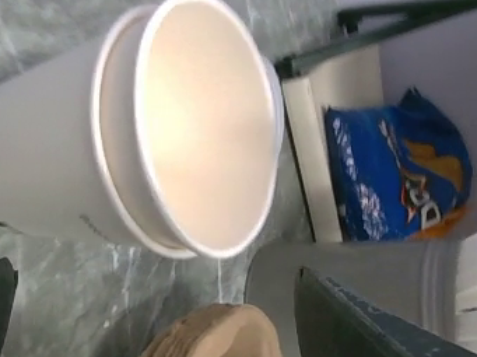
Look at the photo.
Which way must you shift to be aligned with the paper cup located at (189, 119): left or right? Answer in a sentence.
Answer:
For alignment with the paper cup located at (189, 119), the direction of travel is right.
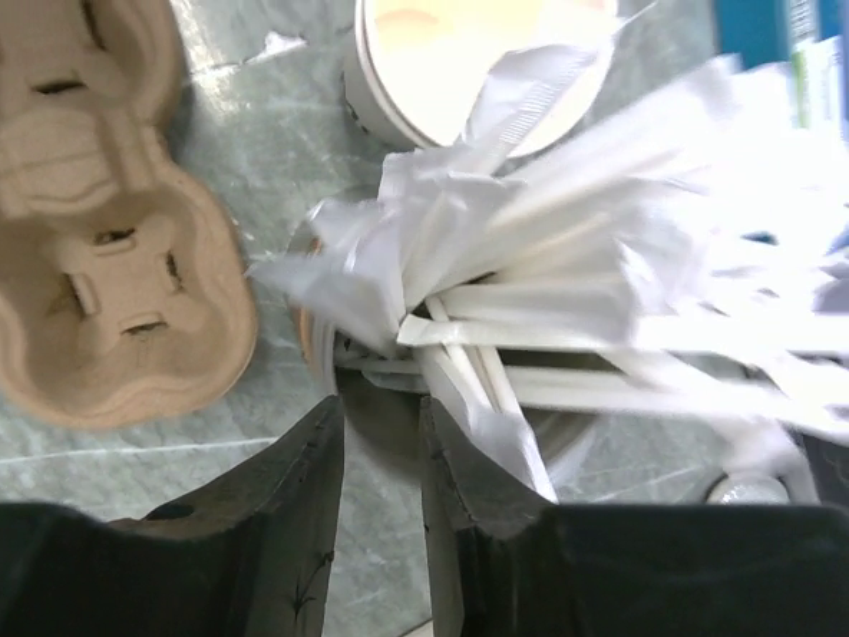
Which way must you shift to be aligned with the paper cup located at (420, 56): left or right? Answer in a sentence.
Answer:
For alignment with the paper cup located at (420, 56), the direction of travel is right.
